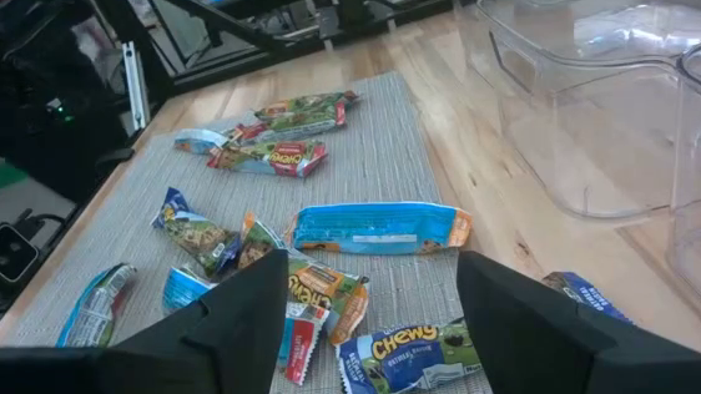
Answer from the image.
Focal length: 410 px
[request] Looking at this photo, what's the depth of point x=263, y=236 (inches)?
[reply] approximately 11.4 inches
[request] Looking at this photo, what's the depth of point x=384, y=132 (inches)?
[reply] approximately 16.3 inches
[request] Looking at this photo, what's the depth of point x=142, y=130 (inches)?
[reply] approximately 24.8 inches
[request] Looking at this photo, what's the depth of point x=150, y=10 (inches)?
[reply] approximately 26.8 inches
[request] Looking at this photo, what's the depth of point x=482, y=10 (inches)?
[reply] approximately 12.1 inches
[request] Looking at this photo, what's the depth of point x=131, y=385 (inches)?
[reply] approximately 1.5 inches
